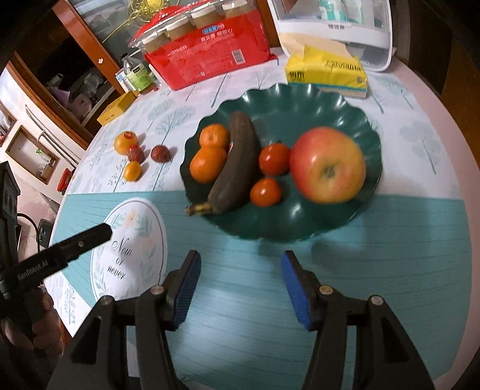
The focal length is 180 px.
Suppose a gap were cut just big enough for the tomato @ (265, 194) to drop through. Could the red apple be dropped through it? No
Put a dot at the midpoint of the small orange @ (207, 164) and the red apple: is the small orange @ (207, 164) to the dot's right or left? Left
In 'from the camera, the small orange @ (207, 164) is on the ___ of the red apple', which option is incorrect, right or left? Right
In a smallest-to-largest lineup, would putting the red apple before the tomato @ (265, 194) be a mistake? Yes
